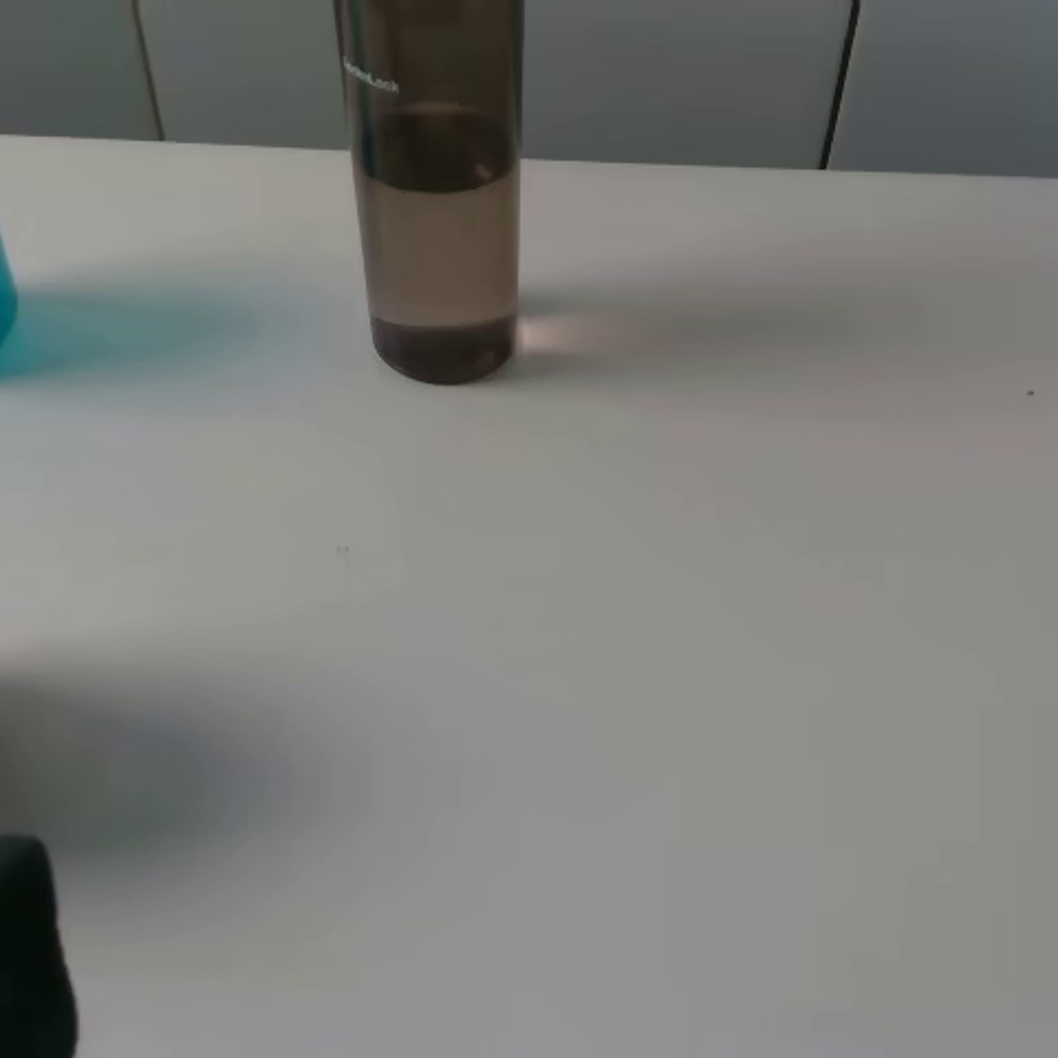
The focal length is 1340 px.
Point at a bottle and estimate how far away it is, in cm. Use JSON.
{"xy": [433, 67], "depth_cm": 44.3}
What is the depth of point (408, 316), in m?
0.527
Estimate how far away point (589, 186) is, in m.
0.653
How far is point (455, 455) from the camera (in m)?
0.518
